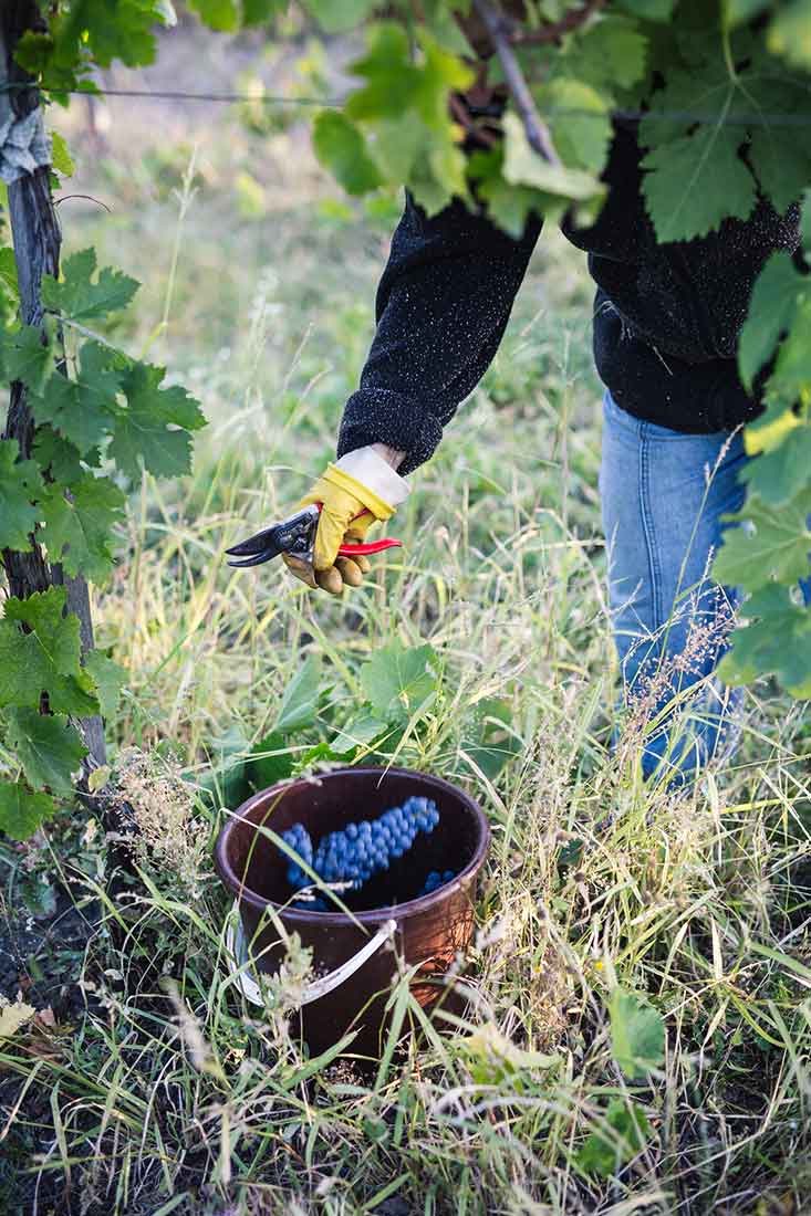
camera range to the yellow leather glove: 188 cm
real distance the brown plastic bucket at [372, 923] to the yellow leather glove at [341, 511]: 46 cm
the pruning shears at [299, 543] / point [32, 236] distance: 44 cm
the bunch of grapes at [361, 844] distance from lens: 187 cm
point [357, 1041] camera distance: 180 cm
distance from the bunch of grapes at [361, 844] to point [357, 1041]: 21 cm
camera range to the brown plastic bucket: 170 cm
